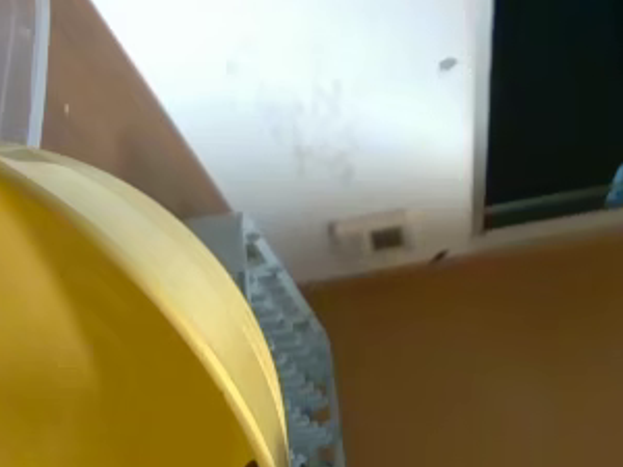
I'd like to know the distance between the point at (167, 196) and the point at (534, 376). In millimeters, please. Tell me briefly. As the crow flies, the point at (167, 196) to the point at (534, 376) is 698 mm.
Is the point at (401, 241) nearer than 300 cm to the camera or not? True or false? true
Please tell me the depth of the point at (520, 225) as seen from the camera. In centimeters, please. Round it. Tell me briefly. Seen from the camera, the point at (520, 225) lies at a depth of 119 cm.
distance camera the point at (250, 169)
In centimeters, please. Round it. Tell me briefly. From the viewpoint of this photo, the point at (250, 169) is 95 cm away.
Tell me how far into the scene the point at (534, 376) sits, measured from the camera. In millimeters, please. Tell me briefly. From the lens, the point at (534, 376) is about 1116 mm away.
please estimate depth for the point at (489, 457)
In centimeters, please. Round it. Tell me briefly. The point at (489, 457) lies at roughly 106 cm from the camera.
